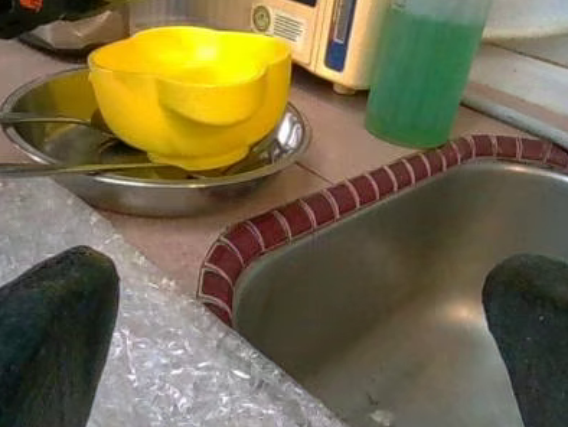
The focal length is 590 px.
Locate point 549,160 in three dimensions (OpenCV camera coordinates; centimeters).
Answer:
(18.9, -3.7, 42.7)

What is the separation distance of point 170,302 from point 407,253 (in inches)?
9.54

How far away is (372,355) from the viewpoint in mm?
418

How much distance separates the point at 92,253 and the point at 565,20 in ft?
1.586

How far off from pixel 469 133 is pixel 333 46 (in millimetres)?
120

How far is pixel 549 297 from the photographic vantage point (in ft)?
0.278

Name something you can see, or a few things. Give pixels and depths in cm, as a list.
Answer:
- shallow metal dish (265, 150): 32.8 cm
- yellow bowl (189, 88): 24.9 cm

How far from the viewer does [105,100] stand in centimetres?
28.1

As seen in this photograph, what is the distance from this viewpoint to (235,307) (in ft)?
0.832

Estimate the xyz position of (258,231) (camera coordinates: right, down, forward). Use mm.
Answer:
(-13, 9, 287)

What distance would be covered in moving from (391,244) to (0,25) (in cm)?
25.9

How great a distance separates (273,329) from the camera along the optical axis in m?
0.318

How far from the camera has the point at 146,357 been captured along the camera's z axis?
17.6cm

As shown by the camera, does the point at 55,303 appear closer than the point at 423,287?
Yes

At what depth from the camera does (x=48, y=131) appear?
0.314 metres

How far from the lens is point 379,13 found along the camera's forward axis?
38.8 cm

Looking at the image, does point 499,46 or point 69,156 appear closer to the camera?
point 69,156

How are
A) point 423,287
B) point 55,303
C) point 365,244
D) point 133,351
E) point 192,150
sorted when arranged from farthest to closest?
point 423,287
point 365,244
point 192,150
point 133,351
point 55,303
